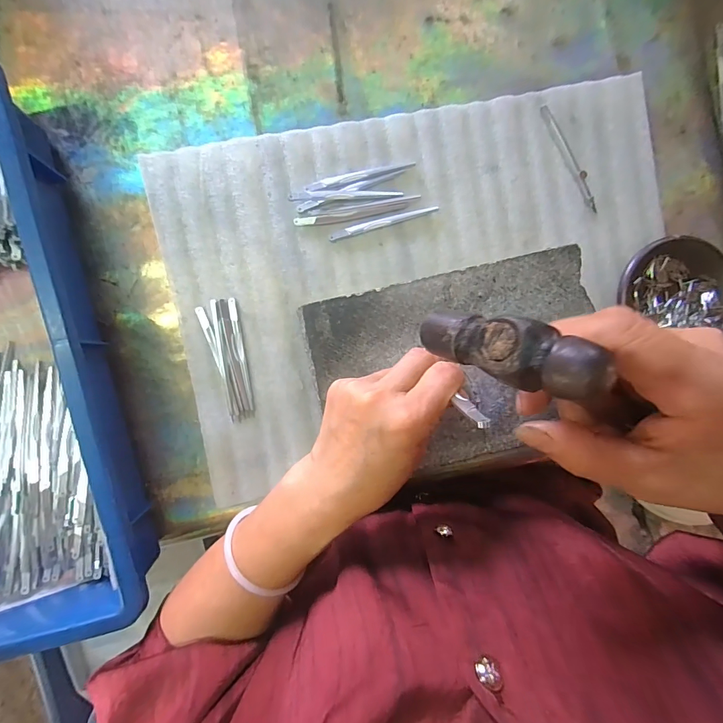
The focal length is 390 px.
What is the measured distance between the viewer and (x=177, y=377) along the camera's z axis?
35.8cm

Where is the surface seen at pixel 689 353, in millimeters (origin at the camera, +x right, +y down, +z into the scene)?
(112, -3, 134)

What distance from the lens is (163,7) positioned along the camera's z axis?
0.35 meters

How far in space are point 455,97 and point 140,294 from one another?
34.5 centimetres

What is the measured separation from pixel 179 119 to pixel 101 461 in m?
0.30

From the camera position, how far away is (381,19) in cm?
36.0

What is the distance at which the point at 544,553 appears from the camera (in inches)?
9.28

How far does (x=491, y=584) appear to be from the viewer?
0.23m

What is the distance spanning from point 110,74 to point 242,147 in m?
0.13

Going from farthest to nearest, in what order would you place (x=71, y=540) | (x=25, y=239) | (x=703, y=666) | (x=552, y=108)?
(x=552, y=108) > (x=71, y=540) > (x=25, y=239) > (x=703, y=666)

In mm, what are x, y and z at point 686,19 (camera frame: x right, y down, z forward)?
(319, -336, 388)

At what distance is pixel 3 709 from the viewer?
900 mm

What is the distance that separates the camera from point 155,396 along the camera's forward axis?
35.6 cm

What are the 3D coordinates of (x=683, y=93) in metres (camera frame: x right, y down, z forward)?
(0.311, -0.259, 0.381)

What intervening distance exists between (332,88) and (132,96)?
0.18 m

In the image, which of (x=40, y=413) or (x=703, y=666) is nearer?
(x=703, y=666)

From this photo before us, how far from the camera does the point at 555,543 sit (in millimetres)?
241

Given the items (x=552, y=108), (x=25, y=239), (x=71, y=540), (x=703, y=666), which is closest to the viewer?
(x=703, y=666)

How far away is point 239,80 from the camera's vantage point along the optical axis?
1.152ft

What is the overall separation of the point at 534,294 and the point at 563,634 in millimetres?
229

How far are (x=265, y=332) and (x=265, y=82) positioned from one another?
0.23m

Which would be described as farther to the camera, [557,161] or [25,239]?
[557,161]

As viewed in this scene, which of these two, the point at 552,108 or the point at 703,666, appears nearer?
the point at 703,666
